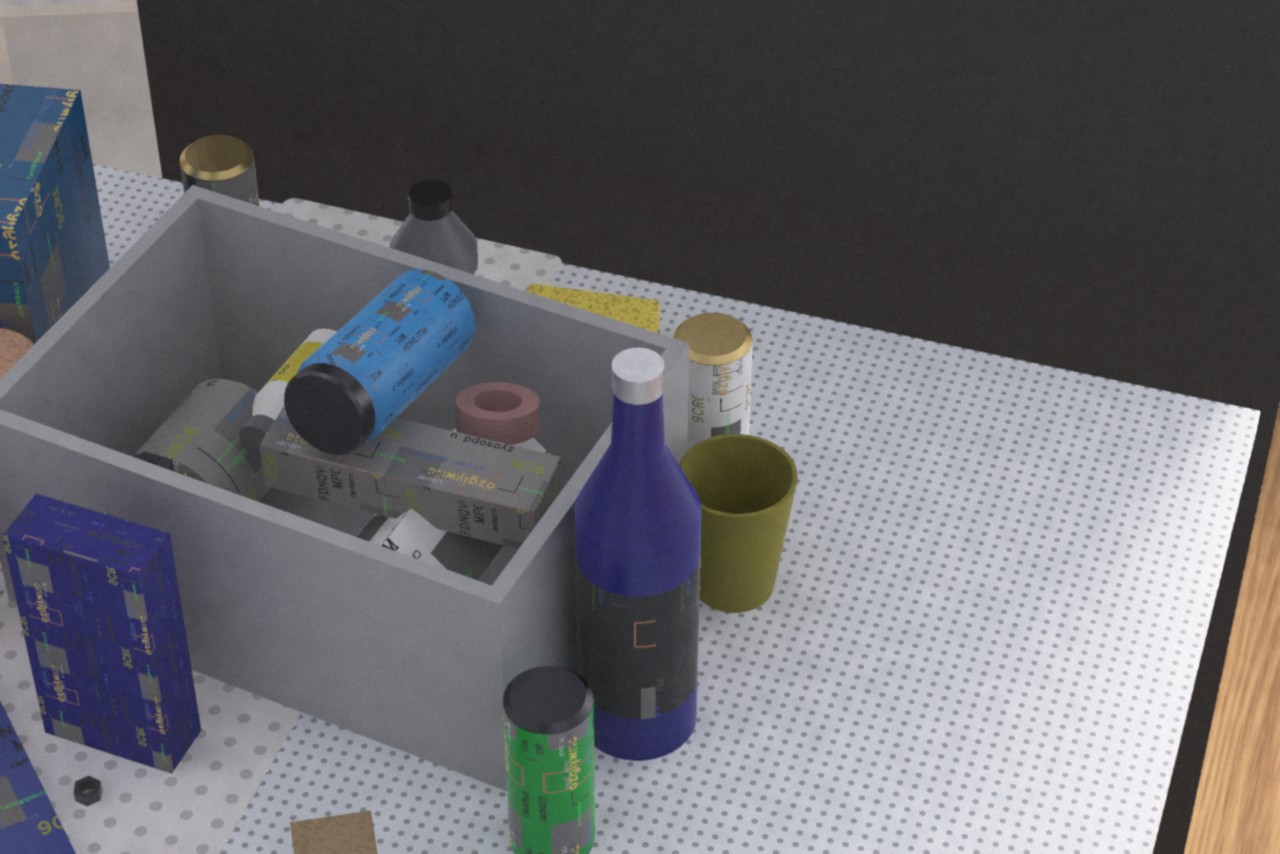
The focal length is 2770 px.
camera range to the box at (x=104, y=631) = 1.68 m
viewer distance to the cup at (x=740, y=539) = 1.79 m
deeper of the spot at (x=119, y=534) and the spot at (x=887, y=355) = the spot at (x=887, y=355)
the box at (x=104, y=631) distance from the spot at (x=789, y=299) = 0.76 m
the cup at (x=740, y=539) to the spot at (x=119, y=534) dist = 0.40 m
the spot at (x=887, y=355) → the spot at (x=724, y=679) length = 0.35 m
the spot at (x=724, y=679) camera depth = 1.81 m
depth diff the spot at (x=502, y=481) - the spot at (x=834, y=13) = -0.30 m
